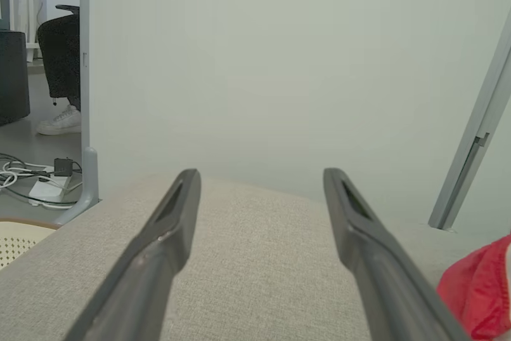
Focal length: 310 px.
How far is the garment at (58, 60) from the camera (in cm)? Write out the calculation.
Physical span ≈ 36.1 cm
Edges: (57, 17), (60, 97)
Apparent span = √((60 − 57)² + (97 − 17)²) = 80 px
Depth = focal length × physical span / apparent span = 310 × 36.1 / 80 = 139.9 cm
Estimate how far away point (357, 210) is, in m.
0.08
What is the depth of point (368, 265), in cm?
6.9
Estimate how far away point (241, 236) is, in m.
0.38
